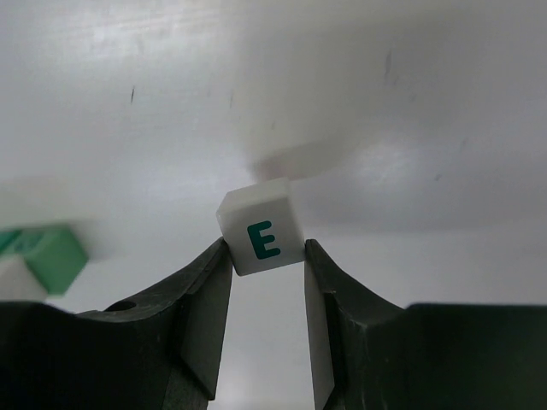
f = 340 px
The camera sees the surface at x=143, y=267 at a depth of 21.5 cm.
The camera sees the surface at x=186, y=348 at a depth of 7.7 cm.
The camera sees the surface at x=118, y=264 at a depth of 21.4 cm.
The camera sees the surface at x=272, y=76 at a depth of 14.8 cm.
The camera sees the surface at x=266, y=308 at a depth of 23.3 cm.
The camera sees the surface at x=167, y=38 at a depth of 14.0 cm.
